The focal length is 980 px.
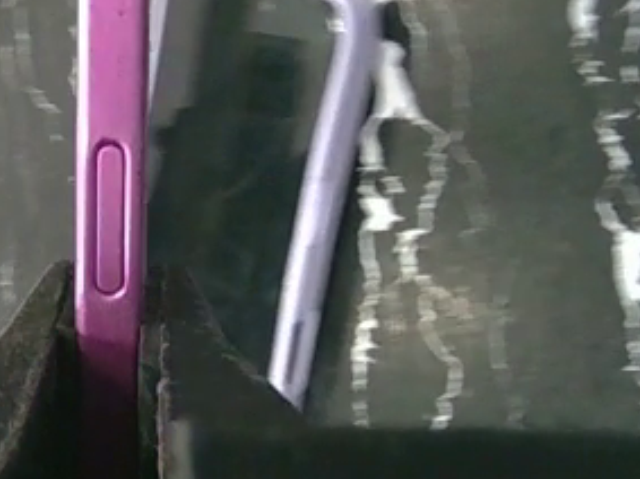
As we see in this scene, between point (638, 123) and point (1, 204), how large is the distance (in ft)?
0.845

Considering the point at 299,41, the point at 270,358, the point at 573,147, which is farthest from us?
the point at 270,358

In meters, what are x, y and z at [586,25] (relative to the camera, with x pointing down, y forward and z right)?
(-0.044, 0.208, 0.054)

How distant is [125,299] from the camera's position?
0.358 ft

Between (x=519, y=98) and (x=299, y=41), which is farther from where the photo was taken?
(x=299, y=41)

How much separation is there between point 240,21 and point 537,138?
86mm

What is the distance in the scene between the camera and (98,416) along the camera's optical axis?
0.104m

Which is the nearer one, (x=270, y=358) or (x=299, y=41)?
(x=299, y=41)

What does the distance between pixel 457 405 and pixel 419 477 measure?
0.705 ft

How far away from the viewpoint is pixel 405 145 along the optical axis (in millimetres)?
243

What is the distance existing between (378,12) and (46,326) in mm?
155

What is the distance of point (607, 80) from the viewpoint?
208 mm

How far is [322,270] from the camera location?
0.259 m

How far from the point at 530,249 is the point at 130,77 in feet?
0.454

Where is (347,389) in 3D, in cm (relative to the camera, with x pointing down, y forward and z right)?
(3.9, 26.8, 0.6)

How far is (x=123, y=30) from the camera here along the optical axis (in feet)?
0.343

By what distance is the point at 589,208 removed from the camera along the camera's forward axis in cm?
21.5

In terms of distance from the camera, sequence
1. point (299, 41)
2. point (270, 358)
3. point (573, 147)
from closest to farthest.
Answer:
1. point (573, 147)
2. point (299, 41)
3. point (270, 358)

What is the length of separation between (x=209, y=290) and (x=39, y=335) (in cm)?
17.7

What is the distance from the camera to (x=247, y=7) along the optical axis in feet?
0.840

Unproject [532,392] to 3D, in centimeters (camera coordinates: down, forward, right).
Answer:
(3.3, 23.1, 4.6)

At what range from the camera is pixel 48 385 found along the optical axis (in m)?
0.093
